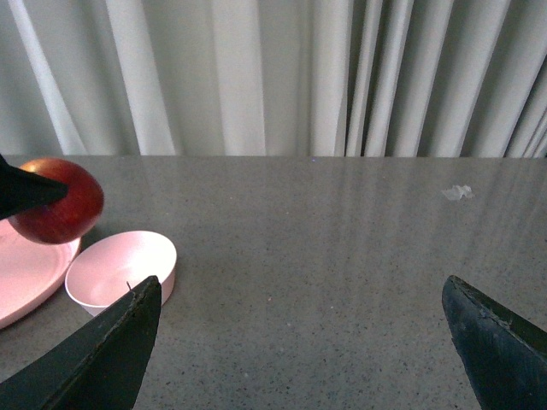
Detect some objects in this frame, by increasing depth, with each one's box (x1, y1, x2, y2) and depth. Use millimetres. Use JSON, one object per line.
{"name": "pink plate", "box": [65, 231, 177, 316], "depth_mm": 414}
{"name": "pink plate", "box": [0, 220, 80, 329], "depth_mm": 427}

